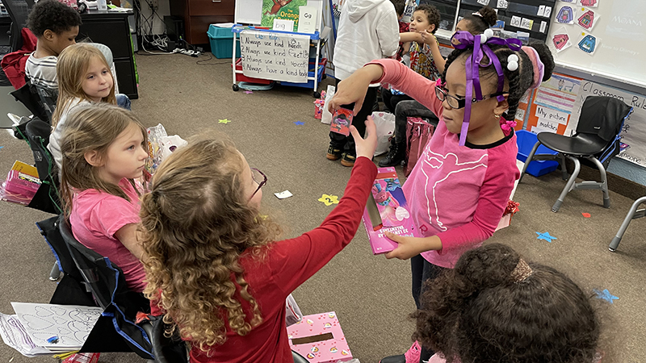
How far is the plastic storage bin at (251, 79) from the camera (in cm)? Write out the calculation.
Edges: (236, 60), (269, 84)
Real span ≈ 43.4 cm
Span in pixels = √((269 - 236)² + (84 - 60)²) = 41 px
Focal length ≈ 460 px
Distance from the camera = focal length × real span / span in pixels = 460 × 43.4 / 41 = 486.9 cm
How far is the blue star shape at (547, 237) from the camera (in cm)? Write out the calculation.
Edges: (535, 233), (556, 239)
Real span ≈ 12.8 cm
Span in pixels = √((556 - 535)² + (239 - 233)²) = 22 px
Distance from the camera = focal length × real span / span in pixels = 460 × 12.8 / 22 = 267.6 cm
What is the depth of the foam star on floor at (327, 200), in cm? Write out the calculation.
Edges: (317, 199), (338, 201)
Real span ≈ 13.4 cm
Span in pixels = √((338 - 317)² + (201 - 199)²) = 21 px
Distance from the camera = focal length × real span / span in pixels = 460 × 13.4 / 21 = 293.5 cm
